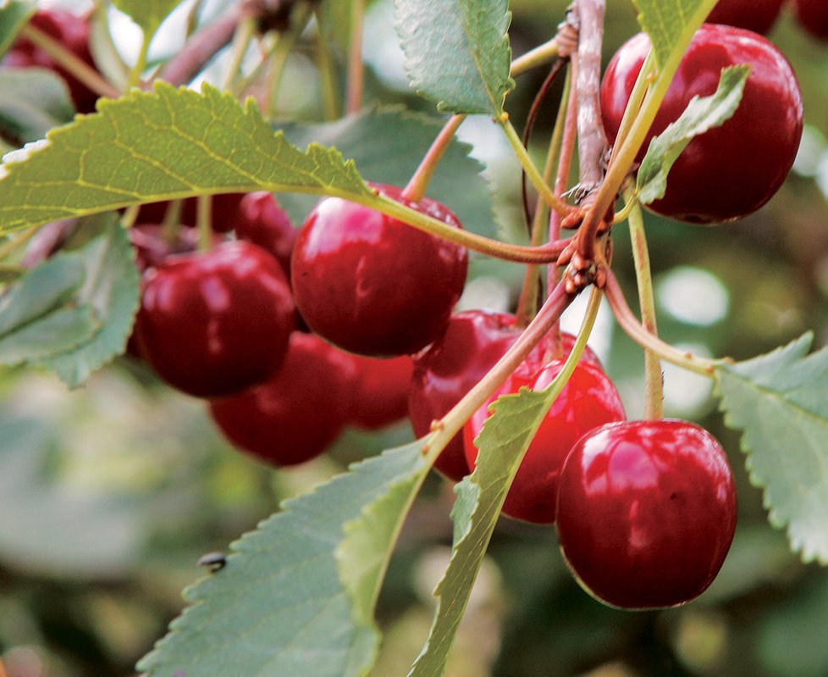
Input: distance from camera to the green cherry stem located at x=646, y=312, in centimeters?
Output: 15.7
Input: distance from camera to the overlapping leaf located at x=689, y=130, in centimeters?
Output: 14.2
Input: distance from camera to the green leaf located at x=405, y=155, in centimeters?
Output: 20.8
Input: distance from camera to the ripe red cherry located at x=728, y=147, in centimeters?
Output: 15.3
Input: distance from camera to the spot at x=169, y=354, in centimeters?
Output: 21.1
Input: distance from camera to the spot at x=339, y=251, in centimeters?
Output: 16.7
